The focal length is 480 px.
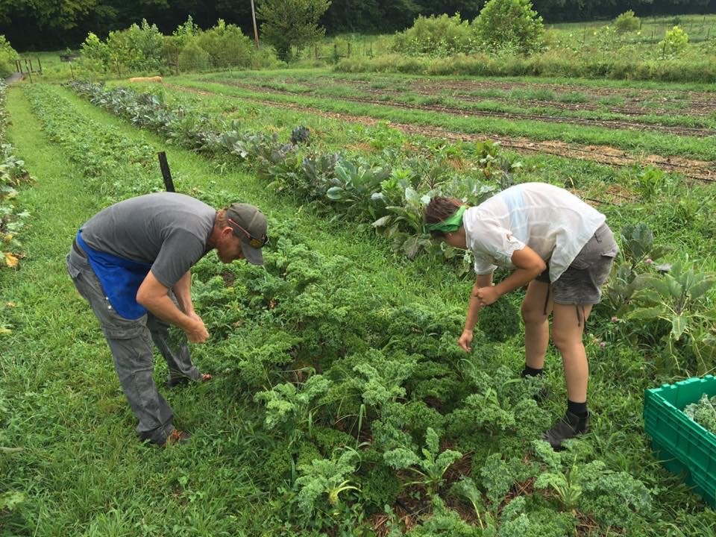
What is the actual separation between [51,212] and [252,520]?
21.7ft

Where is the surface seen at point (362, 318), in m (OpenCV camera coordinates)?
(0.03, 0.36, 3.46)

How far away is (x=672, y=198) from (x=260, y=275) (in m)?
5.19

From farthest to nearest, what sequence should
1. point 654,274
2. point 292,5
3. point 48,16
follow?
point 48,16, point 292,5, point 654,274

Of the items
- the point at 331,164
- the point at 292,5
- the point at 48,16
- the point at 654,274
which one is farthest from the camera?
the point at 48,16

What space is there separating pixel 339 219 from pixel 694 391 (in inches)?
175

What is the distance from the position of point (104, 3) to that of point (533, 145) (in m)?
65.6

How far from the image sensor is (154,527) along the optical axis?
8.18ft

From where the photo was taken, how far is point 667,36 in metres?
22.3

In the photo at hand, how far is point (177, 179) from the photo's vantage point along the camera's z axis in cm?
807

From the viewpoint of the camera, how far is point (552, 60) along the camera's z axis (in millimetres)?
20516

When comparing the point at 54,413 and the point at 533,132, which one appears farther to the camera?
the point at 533,132

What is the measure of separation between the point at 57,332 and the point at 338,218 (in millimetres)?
3373

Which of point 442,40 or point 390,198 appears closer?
point 390,198

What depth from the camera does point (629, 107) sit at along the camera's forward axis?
13188 mm

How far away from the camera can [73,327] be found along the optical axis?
4.40m

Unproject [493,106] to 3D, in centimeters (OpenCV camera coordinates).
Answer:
(397, -475, 1407)

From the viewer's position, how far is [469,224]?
2586mm

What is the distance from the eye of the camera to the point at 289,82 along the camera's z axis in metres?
25.1

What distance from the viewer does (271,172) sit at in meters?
7.61

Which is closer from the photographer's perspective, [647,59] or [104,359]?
[104,359]

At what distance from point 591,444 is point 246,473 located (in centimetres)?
203

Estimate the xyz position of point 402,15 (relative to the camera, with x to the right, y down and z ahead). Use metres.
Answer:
(5.91, -33.72, 63.94)
